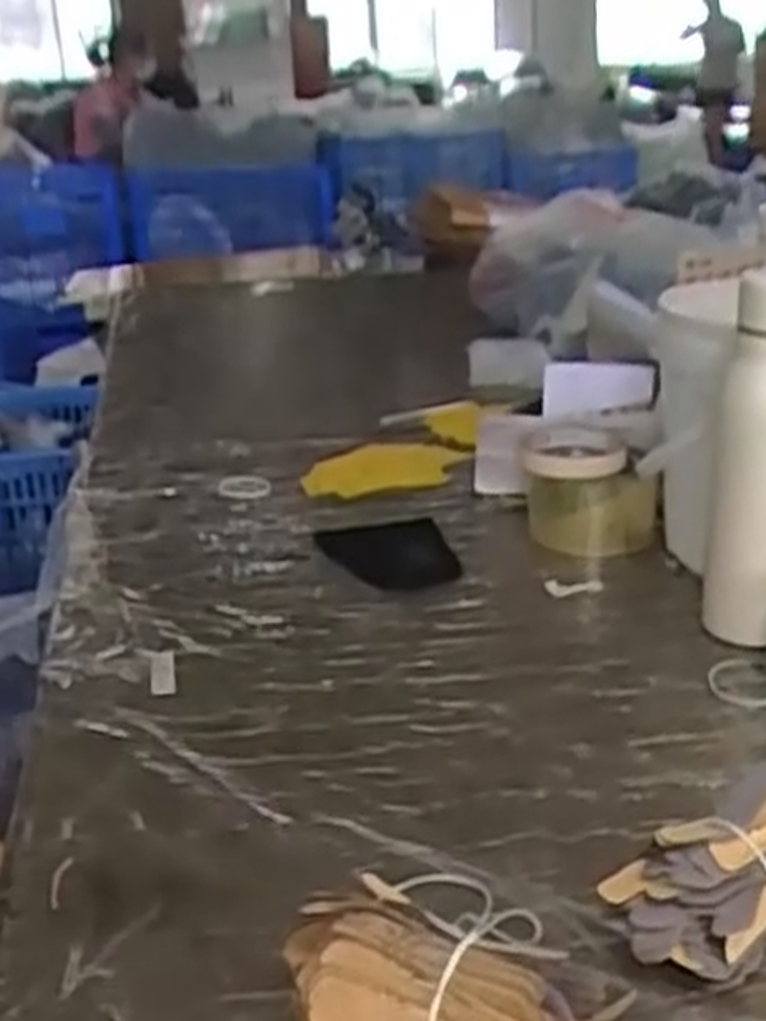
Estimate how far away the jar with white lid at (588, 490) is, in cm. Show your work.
Edge pixels: (527, 490), (657, 490)
True span ≈ 10.8 cm
Span in pixels = 657 − 527 = 130 px
Focal length ≈ 1200 px
Depth = focal length × true span / span in pixels = 1200 × 10.8 / 130 = 99.7 cm
